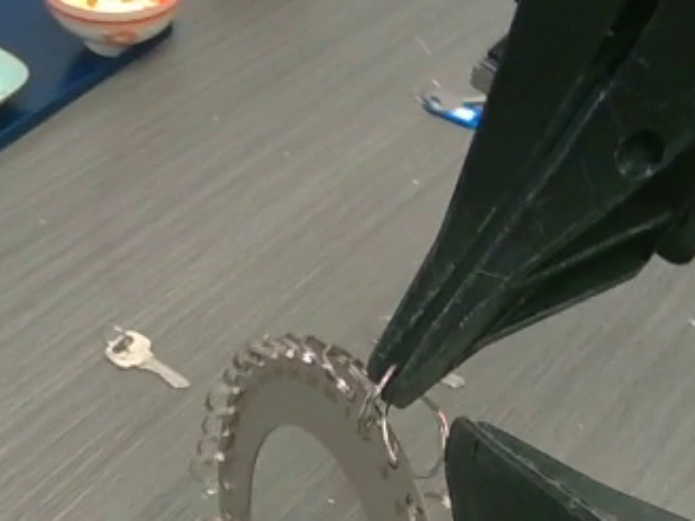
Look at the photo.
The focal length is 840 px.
[request] Find the distance between the spot at x=62, y=462 and the spot at x=170, y=422.
A: 2.4 inches B: 1.4 inches
[reply] A
[request] From where the camera sits, does the spot at x=66, y=49 lie nearer than the spot at x=579, y=92?
A: No B: Yes
[reply] A
[request] Now find how far the spot at x=352, y=195 is from the spot at x=66, y=49.
A: 2.9 inches B: 19.9 inches C: 5.6 inches D: 10.5 inches
[reply] D
[request] Quick one: depth of the spot at x=365, y=388?
A: 12.4 inches B: 7.9 inches
[reply] B
[request] closer to camera: the spot at x=62, y=462 or the spot at x=539, y=15?
A: the spot at x=539, y=15 B: the spot at x=62, y=462
[reply] A
[request] depth of the spot at x=170, y=422
A: 8.9 inches B: 16.9 inches C: 4.7 inches D: 2.5 inches
[reply] B
